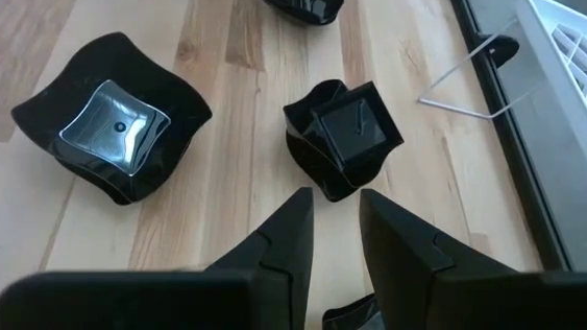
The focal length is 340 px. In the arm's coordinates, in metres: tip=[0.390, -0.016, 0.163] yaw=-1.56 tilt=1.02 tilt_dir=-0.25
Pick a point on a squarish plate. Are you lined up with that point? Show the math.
Squarish plate: at (343, 136)
Where the gripper would land if lowered vertically: (228, 295)
Offset right in the image ≈ 0.075 m
Offset up in the image ≈ 0.129 m
Image right, in the arm's axes = (cos(yaw), sin(yaw)) = (cos(-1.56), sin(-1.56)) = (0.011, -1.000)
Image up, in the arm's axes = (-sin(yaw), cos(yaw)) = (1.000, 0.011)
Move = offset right × image right + offset up × image up = 0.075 × (0.011, -1.000) + 0.129 × (1.000, 0.011) = (0.130, -0.074) m
New position = tip + move = (0.390, -0.016) + (0.130, -0.074) = (0.520, -0.090) m
Length of the move = √(0.130² + (-0.074)²) = 0.150 m
Lined up (within 0.02 m)? 0.150 ≥ 0.02, so no
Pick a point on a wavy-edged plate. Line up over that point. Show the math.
Wavy-edged plate: at (112, 132)
Where the gripper would land if lowered vertically: (228, 295)
Offset right in the image ≈ -0.100 m
Offset up in the image ≈ 0.093 m
Image right, in the arm's axes = (cos(yaw), sin(yaw)) = (cos(-1.56), sin(-1.56)) = (0.011, -1.000)
Image up, in the arm's axes = (-sin(yaw), cos(yaw)) = (1.000, 0.011)
Move = offset right × image right + offset up × image up = -0.100 × (0.011, -1.000) + 0.093 × (1.000, 0.011) = (0.092, 0.101) m
New position = tip + move = (0.390, -0.016) + (0.092, 0.101) = (0.482, 0.085) m
Length of the move = √(0.092² + 0.101²) = 0.137 m
Lined up to begin with (within 0.02 m)? 0.137 ≥ 0.02, so no
